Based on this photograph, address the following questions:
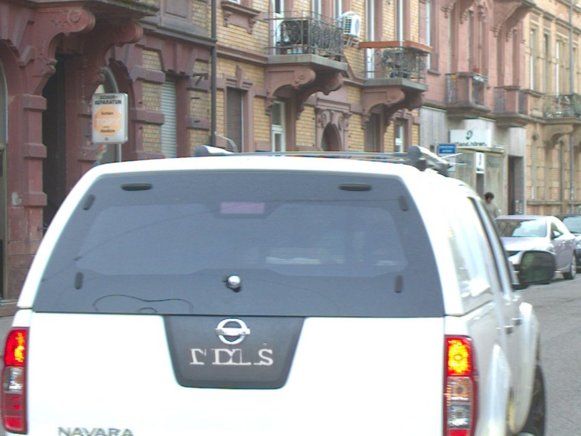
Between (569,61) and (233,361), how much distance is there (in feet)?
192

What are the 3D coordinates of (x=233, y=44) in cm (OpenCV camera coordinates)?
(-104, -313, 3292)

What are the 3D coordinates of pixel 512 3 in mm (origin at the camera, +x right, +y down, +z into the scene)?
(6706, -6443, 54796)

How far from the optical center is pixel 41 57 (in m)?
25.8

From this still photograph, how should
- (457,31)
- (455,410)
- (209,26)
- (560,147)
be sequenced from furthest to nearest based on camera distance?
(560,147), (457,31), (209,26), (455,410)

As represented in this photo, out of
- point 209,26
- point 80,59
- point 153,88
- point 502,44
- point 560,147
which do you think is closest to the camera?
point 80,59

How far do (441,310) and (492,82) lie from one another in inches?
1756

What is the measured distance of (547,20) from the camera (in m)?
60.4

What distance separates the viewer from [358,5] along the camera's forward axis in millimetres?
40995

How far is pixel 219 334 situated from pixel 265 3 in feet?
94.5

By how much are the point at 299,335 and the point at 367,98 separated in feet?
115

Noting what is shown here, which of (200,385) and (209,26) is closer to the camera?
(200,385)

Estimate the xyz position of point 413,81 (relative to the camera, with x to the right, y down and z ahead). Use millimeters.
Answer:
(2833, -3112, 41584)

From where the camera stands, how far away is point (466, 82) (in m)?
50.4

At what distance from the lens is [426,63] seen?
4233 centimetres

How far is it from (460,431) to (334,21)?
111 ft

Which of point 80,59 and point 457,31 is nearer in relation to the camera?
point 80,59

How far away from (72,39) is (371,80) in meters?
15.7

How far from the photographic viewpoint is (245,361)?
6194mm

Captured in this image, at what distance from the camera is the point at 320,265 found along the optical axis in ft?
20.4

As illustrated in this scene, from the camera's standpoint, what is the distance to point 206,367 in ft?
20.3

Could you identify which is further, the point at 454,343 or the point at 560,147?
the point at 560,147

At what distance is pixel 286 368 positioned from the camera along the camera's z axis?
6176 mm
